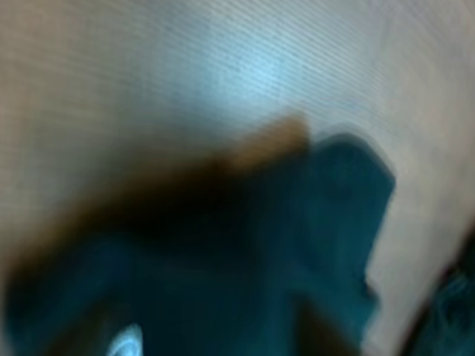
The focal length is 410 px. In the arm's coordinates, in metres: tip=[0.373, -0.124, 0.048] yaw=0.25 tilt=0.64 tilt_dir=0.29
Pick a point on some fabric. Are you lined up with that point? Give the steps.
Fabric: at (265, 250)
Spot straight below the gripper: (97, 203)
Gap right in the picture ~ 0.053 m
Gap up in the picture ~ -0.025 m
Picture right, in the arm's axes = (cos(yaw), sin(yaw)) = (cos(0.25), sin(0.25)) = (0.969, 0.247)
Picture up, in the arm's axes = (-sin(yaw), cos(yaw)) = (-0.247, 0.969)
Move = gap right * picture right + gap up * picture up = 0.053 * (0.969, 0.247) + (-0.025) * (-0.247, 0.969) = (0.058, -0.011) m
Target = tip + move = (0.373, -0.124) + (0.058, -0.011) = (0.431, -0.135) m
Distance to move = sqrt(0.058**2 + (-0.011)**2) = 0.059 m
Lined up (within 0.02 m)? 0.059 >= 0.02, so no
